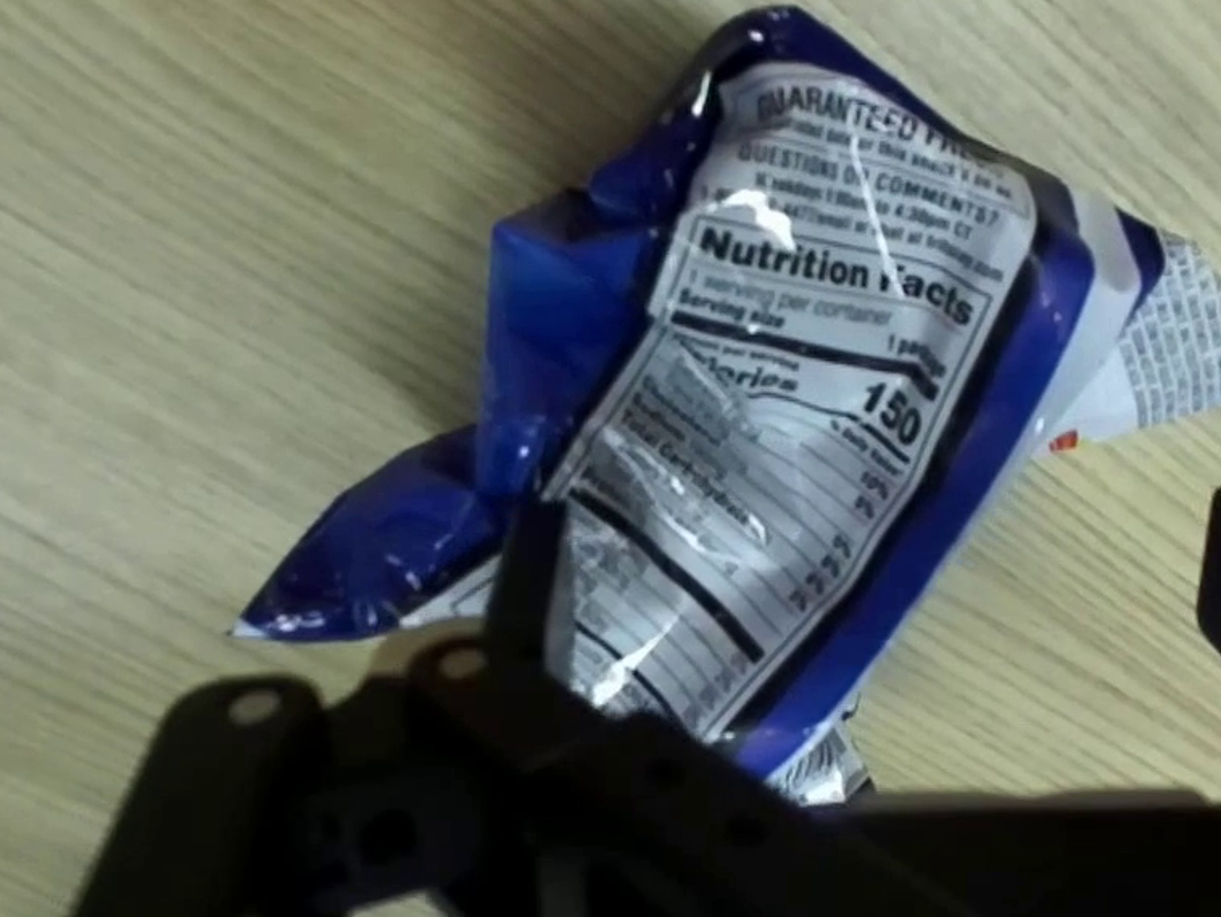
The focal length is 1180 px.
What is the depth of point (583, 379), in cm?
16.1
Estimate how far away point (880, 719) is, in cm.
25.7
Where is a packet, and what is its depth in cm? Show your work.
Position in the image: (825, 313)
Edges: (510, 218), (894, 631)
Span in the image = sqrt((894 - 510)^2 + (631 - 218)^2) = 564 px
Real span ≈ 7.9 cm
Distance from the camera = focal length * real span / span in the image = 1180 * 7.9 / 564 = 16.5 cm
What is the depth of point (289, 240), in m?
0.20
